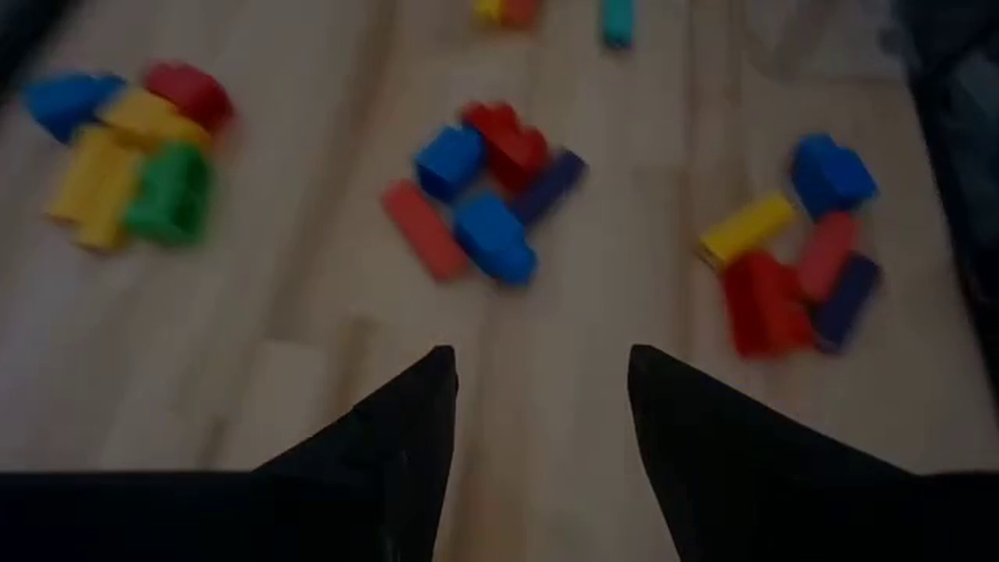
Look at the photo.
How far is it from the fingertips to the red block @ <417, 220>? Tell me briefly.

Around 0.251 m to the red block @ <417, 220>.

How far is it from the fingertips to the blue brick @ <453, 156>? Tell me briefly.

Around 0.262 m to the blue brick @ <453, 156>.

